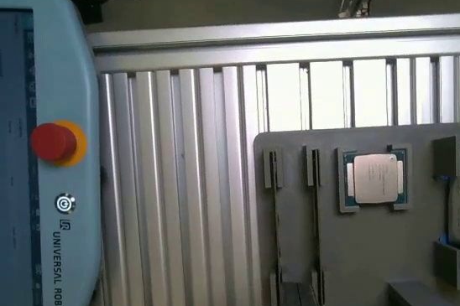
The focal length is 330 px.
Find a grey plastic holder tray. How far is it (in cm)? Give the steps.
Location: (346, 252)
Edge pixels: (259, 227), (445, 222)
Size in the image = sqrt((445 - 259)^2 + (227 - 222)^2) = 186 px
True size: about 17.2 cm
Distance = focal length * true size / size in the image = 330 * 17.2 / 186 = 30.5 cm
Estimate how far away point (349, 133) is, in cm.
29.9
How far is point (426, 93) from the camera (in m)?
0.304
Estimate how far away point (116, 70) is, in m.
0.309
